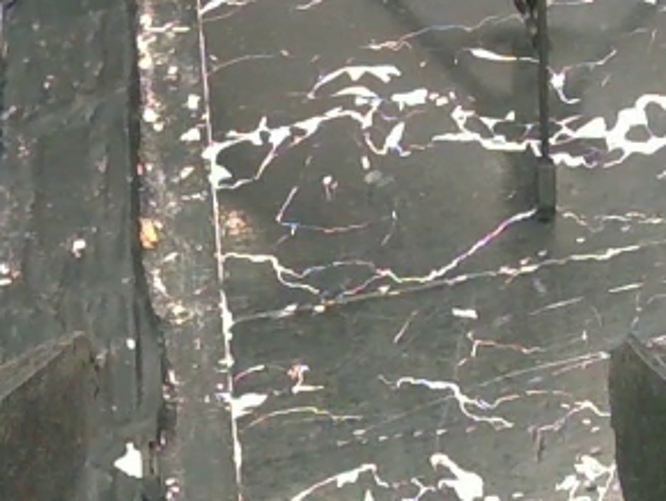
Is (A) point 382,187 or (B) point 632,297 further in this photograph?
(A) point 382,187

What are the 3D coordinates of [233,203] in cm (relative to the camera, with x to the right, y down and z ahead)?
(-4.1, -1.9, 37.0)

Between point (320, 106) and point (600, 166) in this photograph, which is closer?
point (600, 166)

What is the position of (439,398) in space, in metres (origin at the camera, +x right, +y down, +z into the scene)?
(0.038, 0.052, 0.319)

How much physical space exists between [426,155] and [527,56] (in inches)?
2.47

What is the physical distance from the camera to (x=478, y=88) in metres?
0.373

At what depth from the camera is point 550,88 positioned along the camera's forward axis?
366 mm

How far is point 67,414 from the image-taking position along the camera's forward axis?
0.450 feet

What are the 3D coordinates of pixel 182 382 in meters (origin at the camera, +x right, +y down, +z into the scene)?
(-0.057, 0.050, 0.347)

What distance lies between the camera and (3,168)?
400 millimetres

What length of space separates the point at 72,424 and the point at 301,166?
0.792 ft

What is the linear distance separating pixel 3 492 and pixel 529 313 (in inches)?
9.49

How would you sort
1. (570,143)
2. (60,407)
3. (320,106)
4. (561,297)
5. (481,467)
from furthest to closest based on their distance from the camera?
(320,106)
(570,143)
(561,297)
(481,467)
(60,407)

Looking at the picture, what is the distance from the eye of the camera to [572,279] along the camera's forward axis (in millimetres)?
329

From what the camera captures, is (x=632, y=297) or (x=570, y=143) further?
(x=570, y=143)

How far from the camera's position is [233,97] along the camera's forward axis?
0.394 meters

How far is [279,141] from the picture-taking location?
379mm

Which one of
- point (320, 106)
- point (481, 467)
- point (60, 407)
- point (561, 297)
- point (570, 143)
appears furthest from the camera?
point (320, 106)

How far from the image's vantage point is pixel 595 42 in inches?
14.65

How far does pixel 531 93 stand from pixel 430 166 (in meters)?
0.053

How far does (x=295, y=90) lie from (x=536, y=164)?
0.357ft

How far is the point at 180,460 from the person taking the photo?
334 millimetres

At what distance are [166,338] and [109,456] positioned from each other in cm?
5.0
